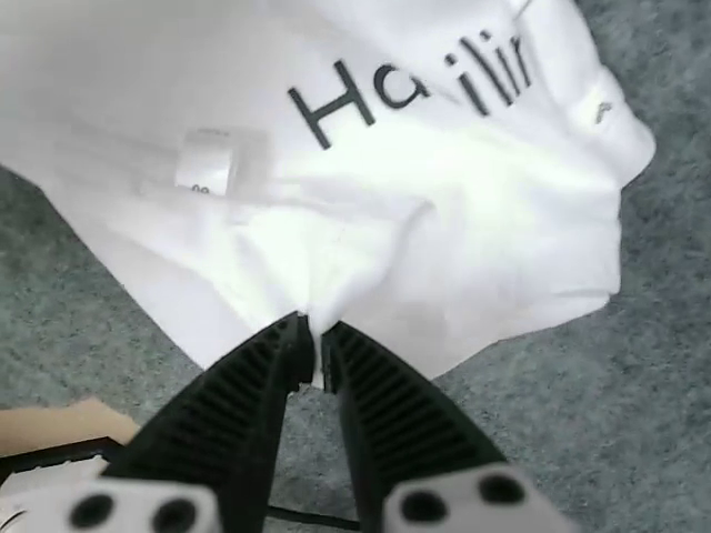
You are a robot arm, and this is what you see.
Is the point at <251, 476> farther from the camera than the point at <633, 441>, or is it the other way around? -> point at <633, 441>
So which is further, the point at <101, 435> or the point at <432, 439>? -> point at <101, 435>
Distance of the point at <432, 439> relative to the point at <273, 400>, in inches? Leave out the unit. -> 1.3
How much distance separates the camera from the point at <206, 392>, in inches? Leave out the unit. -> 3.9
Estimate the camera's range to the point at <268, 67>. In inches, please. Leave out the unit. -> 5.6
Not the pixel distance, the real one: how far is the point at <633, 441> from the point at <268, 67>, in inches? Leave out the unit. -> 7.9
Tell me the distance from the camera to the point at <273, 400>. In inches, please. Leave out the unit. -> 4.1
